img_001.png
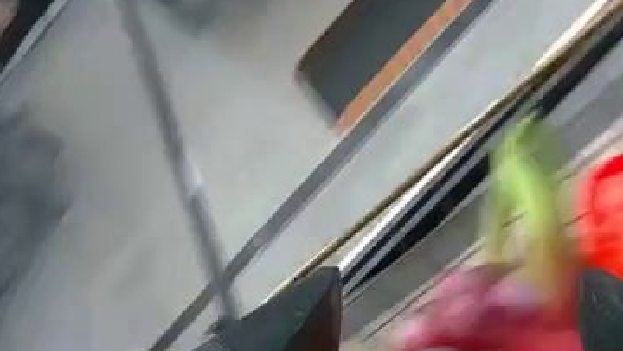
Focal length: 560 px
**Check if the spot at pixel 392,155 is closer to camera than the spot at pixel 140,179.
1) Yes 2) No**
1

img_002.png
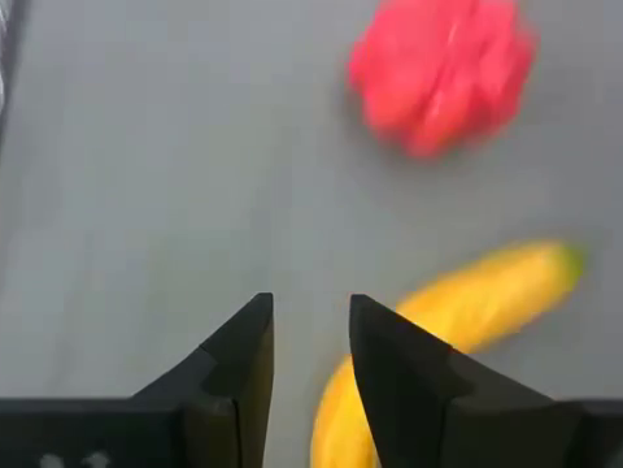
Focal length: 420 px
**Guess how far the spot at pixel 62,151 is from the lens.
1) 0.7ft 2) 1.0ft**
1

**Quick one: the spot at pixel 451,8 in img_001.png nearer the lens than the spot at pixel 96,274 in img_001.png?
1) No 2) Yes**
2

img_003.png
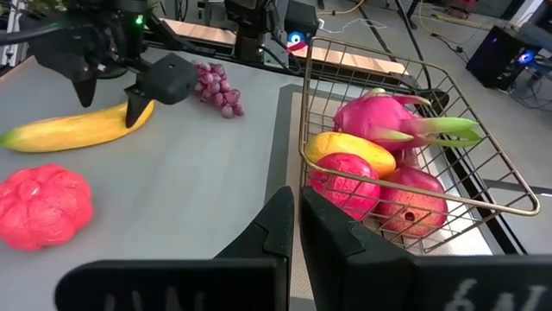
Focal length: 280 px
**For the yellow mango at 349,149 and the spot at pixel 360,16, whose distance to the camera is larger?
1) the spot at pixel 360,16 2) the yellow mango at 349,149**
1

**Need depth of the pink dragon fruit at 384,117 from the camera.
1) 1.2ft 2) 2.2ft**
1

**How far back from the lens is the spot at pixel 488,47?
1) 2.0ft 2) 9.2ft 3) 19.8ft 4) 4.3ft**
2

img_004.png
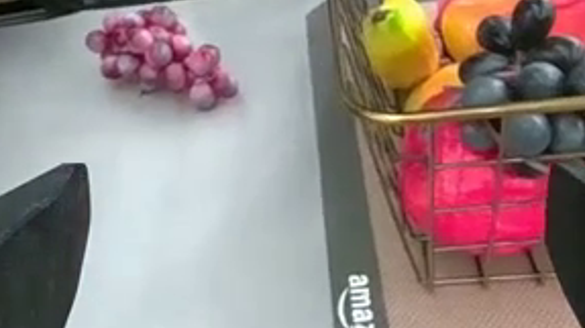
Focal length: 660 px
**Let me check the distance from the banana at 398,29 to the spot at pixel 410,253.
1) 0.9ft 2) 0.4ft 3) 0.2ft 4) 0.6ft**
2

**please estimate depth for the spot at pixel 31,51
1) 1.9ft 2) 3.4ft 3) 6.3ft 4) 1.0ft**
1

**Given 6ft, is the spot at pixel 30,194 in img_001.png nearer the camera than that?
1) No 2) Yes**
1

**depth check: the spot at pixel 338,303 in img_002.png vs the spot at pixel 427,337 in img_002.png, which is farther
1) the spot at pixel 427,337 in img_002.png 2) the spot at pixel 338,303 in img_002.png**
2

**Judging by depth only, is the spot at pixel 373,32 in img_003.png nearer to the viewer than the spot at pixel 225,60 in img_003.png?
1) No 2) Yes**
1

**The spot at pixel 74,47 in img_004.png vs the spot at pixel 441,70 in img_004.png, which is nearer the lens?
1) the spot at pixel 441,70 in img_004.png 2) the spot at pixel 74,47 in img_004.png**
1

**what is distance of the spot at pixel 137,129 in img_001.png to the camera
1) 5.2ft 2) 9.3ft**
2

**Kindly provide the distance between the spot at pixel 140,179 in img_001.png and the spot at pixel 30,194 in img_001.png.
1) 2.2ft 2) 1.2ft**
1

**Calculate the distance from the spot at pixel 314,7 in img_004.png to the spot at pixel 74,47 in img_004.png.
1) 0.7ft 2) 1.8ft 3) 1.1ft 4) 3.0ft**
1

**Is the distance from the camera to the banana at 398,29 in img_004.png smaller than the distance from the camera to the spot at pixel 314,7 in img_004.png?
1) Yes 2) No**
1

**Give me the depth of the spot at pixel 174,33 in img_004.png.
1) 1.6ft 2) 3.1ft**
1

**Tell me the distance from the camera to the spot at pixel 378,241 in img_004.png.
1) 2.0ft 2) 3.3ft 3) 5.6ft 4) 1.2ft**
4

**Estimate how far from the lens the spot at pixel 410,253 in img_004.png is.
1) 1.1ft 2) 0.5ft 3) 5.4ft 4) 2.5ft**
1

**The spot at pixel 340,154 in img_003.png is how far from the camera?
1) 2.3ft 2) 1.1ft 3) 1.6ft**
2

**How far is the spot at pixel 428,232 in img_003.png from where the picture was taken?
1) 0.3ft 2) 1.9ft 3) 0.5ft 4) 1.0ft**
4

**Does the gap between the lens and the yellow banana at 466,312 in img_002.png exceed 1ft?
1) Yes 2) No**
2

